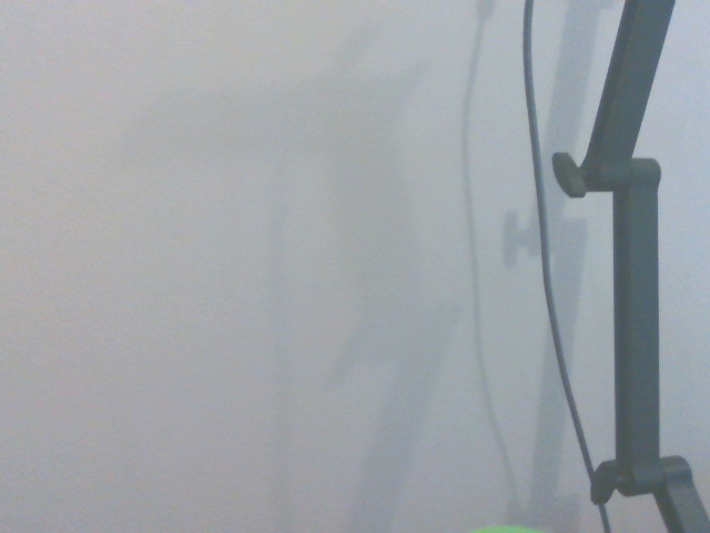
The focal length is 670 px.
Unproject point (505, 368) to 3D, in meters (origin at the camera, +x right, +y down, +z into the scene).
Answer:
(0.147, 0.090, 0.646)

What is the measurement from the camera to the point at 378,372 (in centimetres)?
61.4

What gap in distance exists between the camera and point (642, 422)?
50.5cm

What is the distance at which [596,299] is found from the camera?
0.65m

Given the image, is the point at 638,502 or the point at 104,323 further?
the point at 638,502

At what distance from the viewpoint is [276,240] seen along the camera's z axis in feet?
1.83

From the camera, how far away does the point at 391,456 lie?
641 millimetres

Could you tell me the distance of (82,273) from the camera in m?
0.53

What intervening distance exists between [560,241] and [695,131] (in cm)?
15.8

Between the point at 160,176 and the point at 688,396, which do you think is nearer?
the point at 160,176

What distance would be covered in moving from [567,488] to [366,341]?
11.22 inches

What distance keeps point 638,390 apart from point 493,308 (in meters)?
0.16

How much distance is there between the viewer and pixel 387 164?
0.56 metres

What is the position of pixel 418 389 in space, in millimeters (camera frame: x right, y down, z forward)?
(63, 108, 629)

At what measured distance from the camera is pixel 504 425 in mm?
664

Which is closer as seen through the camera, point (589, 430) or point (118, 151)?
point (118, 151)

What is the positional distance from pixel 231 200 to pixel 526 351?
0.32 meters

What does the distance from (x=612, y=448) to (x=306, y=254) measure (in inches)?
15.22

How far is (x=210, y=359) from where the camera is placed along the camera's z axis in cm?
57.0

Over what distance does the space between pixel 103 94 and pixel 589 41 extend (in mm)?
395

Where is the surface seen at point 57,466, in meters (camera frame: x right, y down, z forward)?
(-0.245, 0.160, 0.563)
